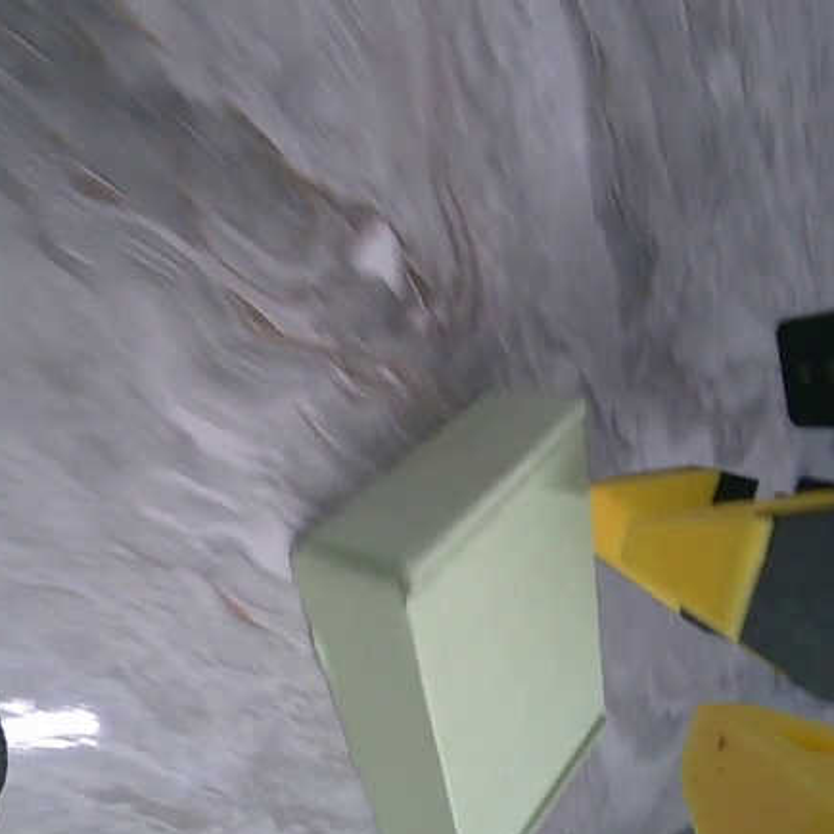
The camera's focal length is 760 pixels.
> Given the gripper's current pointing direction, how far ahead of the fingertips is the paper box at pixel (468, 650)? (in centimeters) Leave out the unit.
11.1
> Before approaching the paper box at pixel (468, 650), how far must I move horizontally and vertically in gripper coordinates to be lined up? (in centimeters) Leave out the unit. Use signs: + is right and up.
+4.1, -7.7
